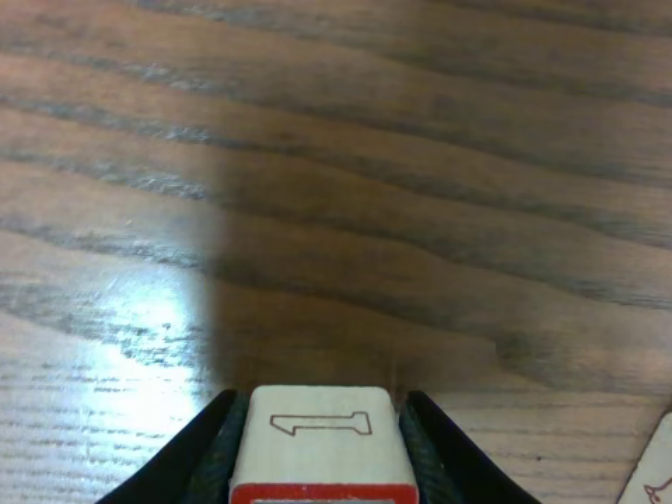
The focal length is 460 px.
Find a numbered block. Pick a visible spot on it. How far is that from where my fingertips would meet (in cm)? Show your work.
Where the fingertips would meet: pixel (315, 413), depth ≈ 9.5 cm
Numbered block: pixel (321, 450), depth ≈ 7.5 cm
Forward = object depth - fingertip depth = 7.5 - 9.5 = -2.0 cm
Right of the fingertips ≈ 0.1 cm
Down from the fingertips ≈ -0.1 cm
Straight-line distance = √(forward² + right² + down²) = √((-2.0)² + 0.1² + (-0.1)²) = 2.0 cm
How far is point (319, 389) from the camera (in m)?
0.092
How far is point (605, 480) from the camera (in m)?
0.106
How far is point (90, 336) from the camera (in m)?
0.095
